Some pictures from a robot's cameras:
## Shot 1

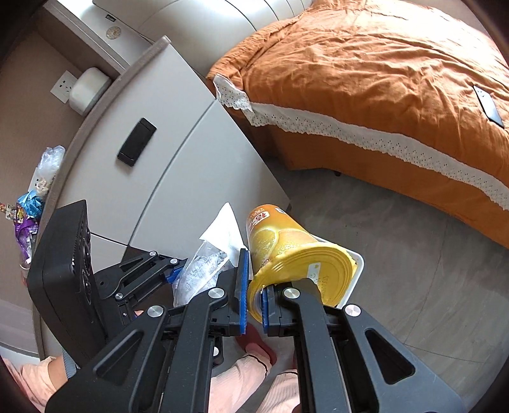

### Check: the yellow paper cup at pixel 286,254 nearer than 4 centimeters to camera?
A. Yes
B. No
B

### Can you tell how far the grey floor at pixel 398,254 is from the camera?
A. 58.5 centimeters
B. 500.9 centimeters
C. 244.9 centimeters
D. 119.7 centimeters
A

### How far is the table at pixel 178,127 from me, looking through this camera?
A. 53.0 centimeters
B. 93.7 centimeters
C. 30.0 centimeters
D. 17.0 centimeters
C

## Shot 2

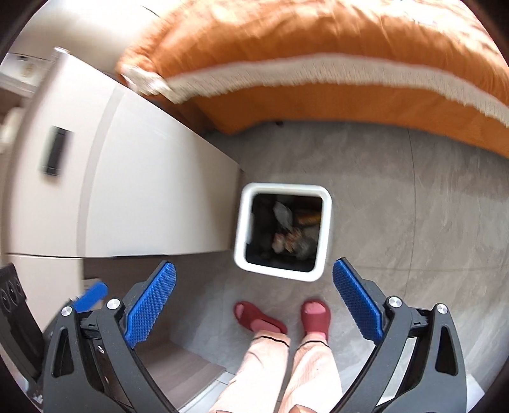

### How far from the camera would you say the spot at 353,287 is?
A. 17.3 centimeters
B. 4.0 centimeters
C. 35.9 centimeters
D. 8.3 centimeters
D

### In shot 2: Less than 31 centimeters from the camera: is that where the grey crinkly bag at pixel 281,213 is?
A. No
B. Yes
A

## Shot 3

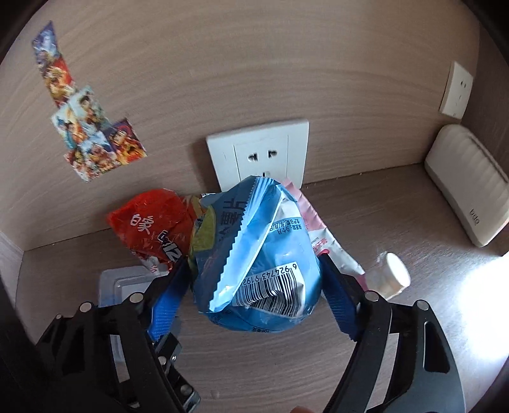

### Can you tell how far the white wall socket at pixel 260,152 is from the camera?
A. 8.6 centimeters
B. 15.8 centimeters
B

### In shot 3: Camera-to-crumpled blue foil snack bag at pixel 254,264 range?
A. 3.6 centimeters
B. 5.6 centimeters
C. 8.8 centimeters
C

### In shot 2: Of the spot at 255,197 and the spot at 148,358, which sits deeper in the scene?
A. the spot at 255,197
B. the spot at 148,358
B

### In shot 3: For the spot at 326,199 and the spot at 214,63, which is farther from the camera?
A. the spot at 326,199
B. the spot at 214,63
A

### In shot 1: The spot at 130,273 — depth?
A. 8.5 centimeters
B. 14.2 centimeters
B

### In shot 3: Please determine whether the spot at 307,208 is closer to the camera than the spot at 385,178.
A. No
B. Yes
B

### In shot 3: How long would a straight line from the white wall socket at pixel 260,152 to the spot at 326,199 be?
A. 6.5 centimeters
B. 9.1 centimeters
B

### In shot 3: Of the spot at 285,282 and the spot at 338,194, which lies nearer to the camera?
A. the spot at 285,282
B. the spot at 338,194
A

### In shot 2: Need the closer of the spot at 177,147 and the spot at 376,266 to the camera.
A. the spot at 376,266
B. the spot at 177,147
B

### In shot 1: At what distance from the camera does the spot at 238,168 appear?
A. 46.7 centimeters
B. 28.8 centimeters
A

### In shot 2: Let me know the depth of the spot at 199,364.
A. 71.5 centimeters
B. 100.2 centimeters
A

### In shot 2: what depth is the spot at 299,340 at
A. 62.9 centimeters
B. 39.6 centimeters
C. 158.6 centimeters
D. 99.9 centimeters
A

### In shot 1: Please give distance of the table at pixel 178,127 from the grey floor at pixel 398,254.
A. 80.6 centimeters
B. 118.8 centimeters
A

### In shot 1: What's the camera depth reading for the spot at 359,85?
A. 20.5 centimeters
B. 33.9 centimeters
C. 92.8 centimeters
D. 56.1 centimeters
B

